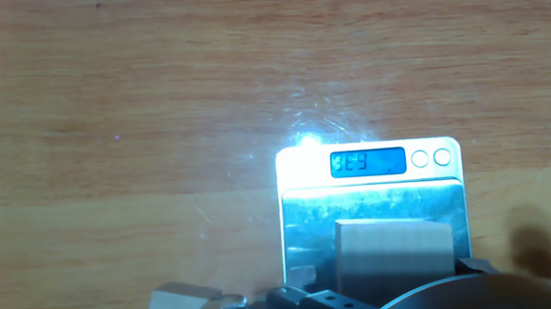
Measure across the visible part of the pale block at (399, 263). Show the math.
Physical size ~ 4.8 cm
Edge pixels: (336, 263), (454, 263)
Size in pixels = 454 - 336 = 118 px
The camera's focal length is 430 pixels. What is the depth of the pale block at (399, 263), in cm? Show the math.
Distance = focal length * physical size / size in pixels = 430 * 4.8 / 118 = 17.5 cm
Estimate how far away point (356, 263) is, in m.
0.174
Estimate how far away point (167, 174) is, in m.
0.259
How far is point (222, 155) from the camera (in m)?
0.259
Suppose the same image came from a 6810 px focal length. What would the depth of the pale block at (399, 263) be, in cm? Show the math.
Distance = focal length * physical size / size in pixels = 6810 * 4.8 / 118 = 277.0 cm
